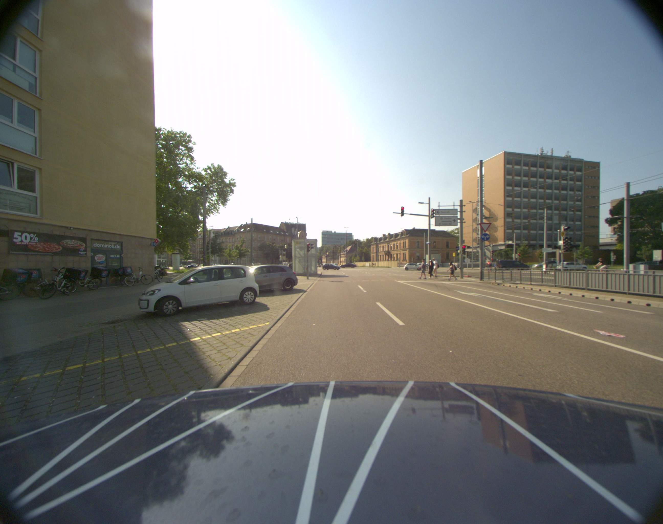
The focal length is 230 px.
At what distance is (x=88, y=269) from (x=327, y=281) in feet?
47.8

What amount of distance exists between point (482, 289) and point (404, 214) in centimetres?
978

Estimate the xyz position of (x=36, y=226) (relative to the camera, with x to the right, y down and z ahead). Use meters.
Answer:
(-13.30, -1.71, 10.47)

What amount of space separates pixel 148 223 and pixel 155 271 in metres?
3.59

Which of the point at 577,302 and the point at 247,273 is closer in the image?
the point at 247,273

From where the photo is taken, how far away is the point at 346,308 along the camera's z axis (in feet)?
26.8

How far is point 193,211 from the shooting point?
1267 inches

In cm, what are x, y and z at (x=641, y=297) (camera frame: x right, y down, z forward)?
(1125, 119, 848)

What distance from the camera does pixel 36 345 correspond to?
502cm

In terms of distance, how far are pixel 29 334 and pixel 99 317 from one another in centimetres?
168

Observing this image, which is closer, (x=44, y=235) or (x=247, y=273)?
(x=247, y=273)

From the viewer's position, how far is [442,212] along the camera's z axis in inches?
806

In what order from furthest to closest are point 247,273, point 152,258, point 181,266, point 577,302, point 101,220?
point 181,266 > point 152,258 > point 101,220 > point 577,302 > point 247,273

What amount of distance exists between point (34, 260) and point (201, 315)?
31.5 feet

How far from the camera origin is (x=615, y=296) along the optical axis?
917 centimetres

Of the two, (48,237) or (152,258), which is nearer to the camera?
(48,237)

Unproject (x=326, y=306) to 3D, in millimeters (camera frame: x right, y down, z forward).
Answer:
(-245, 1537, 8556)

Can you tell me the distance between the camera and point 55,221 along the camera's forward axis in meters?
11.1

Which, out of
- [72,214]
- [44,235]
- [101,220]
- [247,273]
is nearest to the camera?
[247,273]

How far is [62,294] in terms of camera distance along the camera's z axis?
34.2ft

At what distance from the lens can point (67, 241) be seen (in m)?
11.6

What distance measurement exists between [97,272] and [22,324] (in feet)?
24.8

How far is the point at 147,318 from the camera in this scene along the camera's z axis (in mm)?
6602
